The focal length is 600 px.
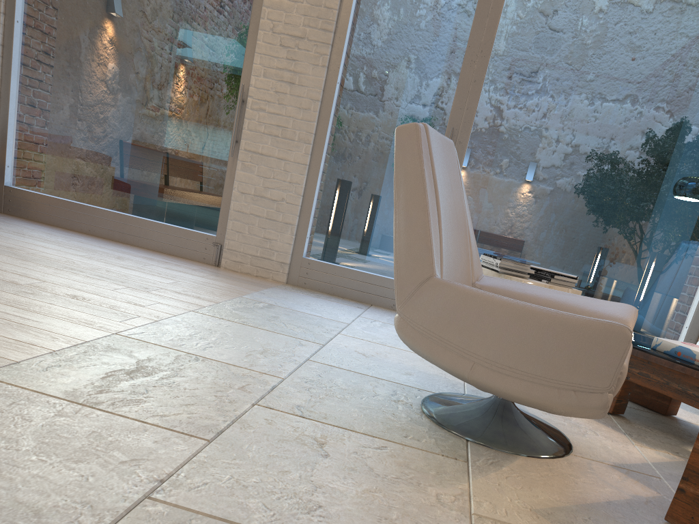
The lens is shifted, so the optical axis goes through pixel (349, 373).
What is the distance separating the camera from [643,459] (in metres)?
2.26

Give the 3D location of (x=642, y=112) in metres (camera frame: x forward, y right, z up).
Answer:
(4.00, 1.96, 1.75)

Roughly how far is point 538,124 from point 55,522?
13.4 ft

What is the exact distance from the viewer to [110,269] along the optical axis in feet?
11.7

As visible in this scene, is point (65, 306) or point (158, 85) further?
point (158, 85)

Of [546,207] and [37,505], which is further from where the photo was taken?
[546,207]

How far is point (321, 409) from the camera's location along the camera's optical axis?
78.9 inches

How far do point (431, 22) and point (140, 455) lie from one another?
389 centimetres

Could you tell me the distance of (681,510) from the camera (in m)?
1.68

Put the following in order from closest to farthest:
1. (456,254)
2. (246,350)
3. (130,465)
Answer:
1. (130,465)
2. (456,254)
3. (246,350)

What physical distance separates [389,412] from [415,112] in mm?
2924

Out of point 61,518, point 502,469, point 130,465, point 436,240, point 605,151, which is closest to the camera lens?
point 61,518

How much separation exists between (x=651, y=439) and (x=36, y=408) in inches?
93.2

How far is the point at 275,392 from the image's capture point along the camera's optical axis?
207 cm

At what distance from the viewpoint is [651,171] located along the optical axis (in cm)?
407

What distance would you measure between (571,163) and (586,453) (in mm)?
2715

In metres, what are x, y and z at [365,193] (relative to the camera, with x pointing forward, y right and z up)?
(4.43, 0.12, 1.34)

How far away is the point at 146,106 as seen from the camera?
4.57 m

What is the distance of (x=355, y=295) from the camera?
4.55 meters

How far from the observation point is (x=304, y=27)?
4.15 meters

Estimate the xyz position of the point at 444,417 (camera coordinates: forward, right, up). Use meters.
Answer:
(2.14, 0.34, -0.16)

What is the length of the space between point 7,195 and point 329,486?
15.4ft

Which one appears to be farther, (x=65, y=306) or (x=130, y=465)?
(x=65, y=306)
